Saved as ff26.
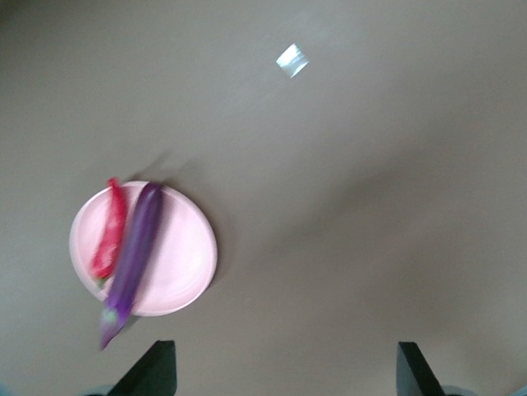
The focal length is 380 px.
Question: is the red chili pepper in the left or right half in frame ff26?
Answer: Left.

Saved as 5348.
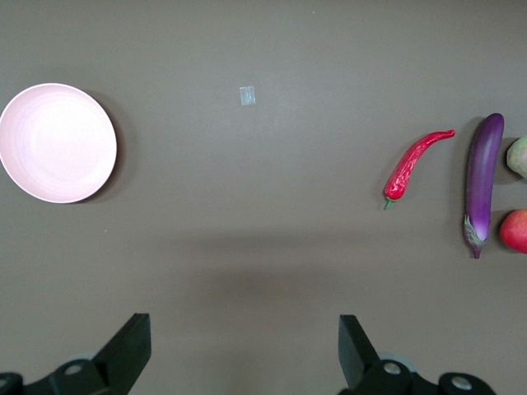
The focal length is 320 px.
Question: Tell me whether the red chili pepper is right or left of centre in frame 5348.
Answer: Right.

